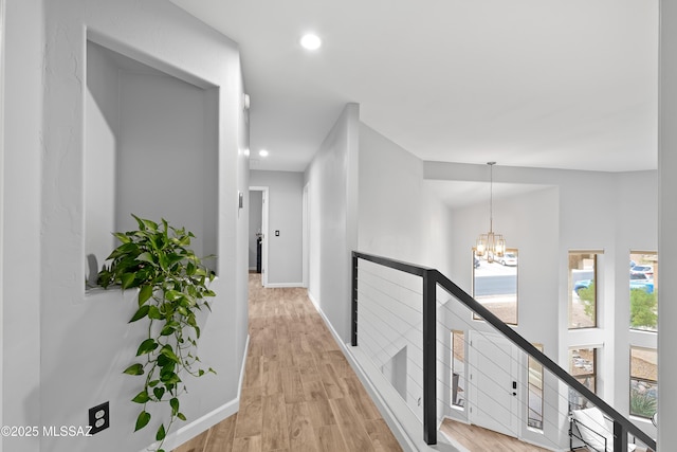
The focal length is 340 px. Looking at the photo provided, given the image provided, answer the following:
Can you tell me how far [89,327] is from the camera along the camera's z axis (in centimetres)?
144

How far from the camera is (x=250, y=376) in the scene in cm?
263

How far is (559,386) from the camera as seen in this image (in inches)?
217

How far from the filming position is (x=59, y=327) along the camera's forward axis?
53.9 inches

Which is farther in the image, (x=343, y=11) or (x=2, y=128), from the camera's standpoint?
(x=343, y=11)

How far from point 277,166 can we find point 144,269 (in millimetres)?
5045

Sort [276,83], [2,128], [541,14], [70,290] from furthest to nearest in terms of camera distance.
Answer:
[276,83]
[541,14]
[70,290]
[2,128]

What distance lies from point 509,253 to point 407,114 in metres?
4.02

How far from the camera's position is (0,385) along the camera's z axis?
3.67 ft

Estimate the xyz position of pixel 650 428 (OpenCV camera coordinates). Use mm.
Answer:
(5234, 3394, 5773)

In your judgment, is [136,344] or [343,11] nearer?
[136,344]

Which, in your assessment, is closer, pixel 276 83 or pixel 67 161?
pixel 67 161

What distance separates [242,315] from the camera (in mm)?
2785

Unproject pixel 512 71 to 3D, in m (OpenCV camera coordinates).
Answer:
(1.28, -1.13, 2.53)

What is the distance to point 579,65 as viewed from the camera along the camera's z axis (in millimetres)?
2385

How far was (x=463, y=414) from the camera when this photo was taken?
590 centimetres

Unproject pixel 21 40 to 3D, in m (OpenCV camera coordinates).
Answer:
(-1.13, -0.66, 1.23)

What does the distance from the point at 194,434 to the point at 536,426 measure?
599 cm

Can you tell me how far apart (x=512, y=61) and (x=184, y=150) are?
2265 mm

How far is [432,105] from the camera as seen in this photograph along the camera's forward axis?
10.6 feet

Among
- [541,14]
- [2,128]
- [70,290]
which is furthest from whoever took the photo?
[541,14]

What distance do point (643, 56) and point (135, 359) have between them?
3.45 metres

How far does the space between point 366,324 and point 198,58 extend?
2.78 metres
